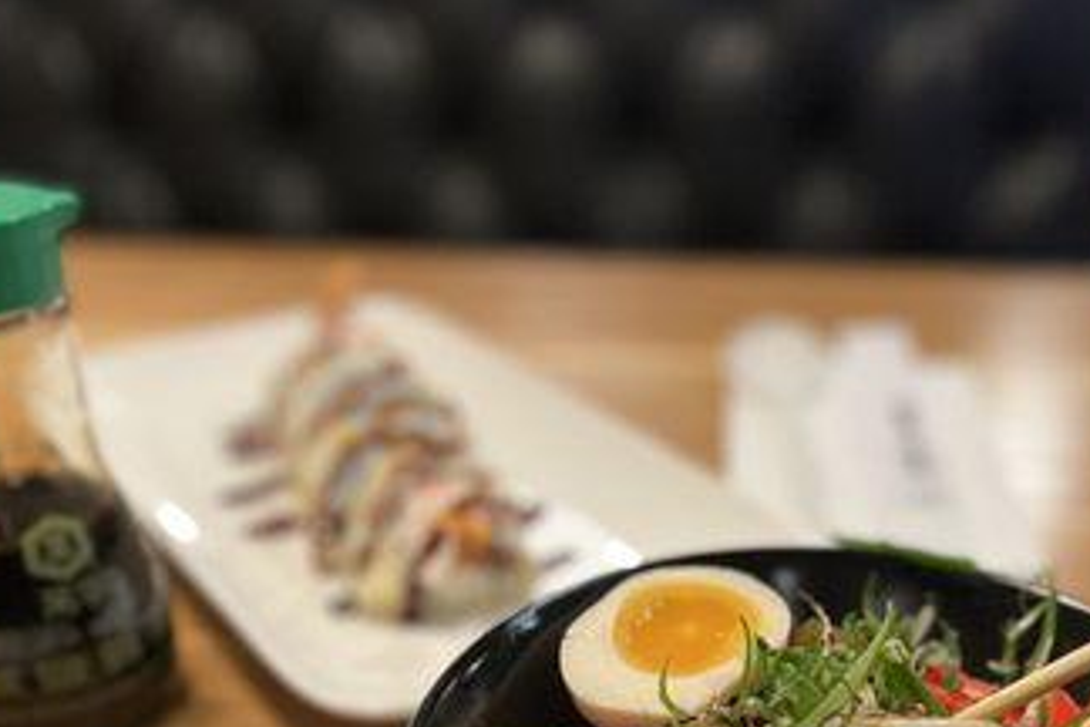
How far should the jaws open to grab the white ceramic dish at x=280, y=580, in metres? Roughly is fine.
approximately 0.12 metres
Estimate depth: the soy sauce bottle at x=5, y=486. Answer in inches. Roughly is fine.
approximately 21 inches
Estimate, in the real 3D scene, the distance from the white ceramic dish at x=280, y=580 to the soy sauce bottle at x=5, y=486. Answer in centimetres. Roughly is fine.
approximately 12 centimetres
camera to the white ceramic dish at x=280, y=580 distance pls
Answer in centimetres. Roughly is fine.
approximately 63 centimetres
